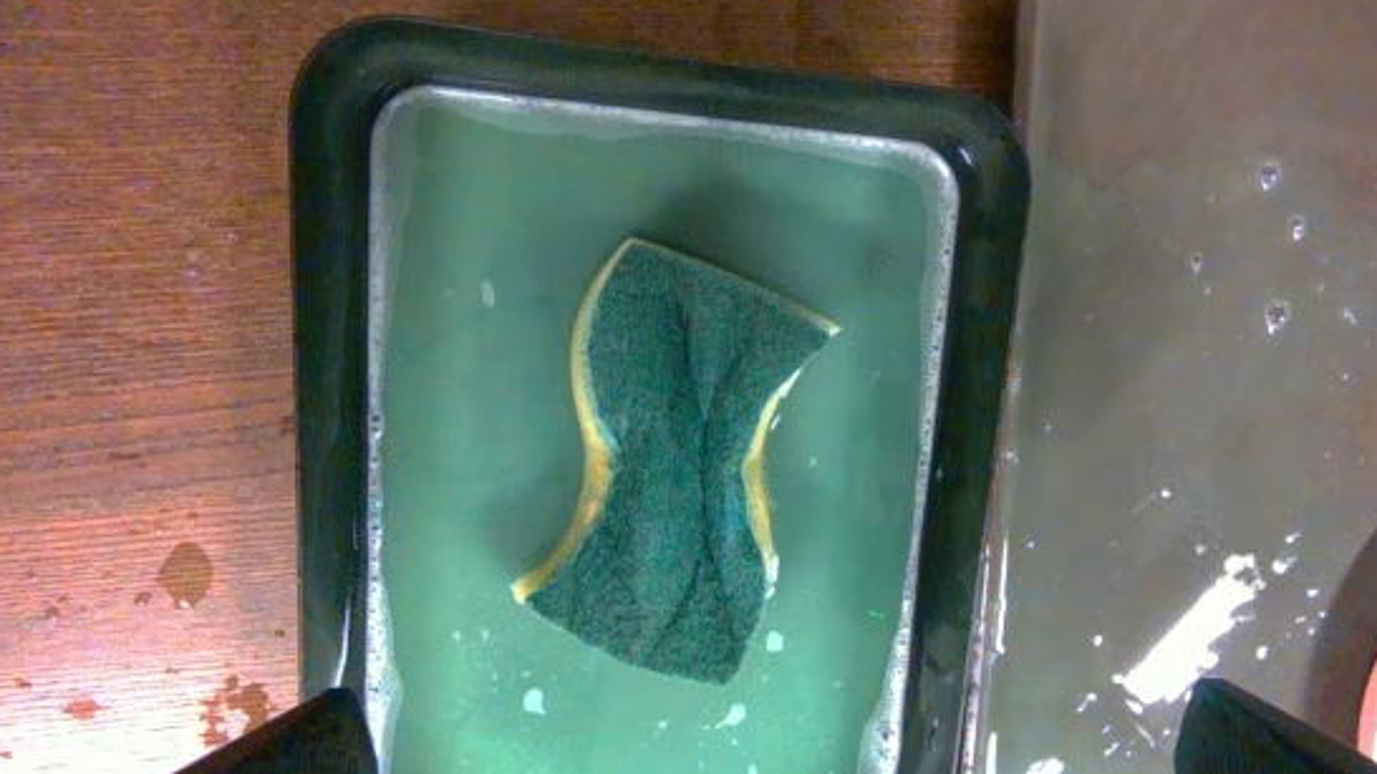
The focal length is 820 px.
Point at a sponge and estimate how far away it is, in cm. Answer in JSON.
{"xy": [674, 465], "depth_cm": 23.7}
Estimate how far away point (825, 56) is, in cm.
25.3
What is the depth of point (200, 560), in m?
0.246
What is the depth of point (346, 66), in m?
0.203
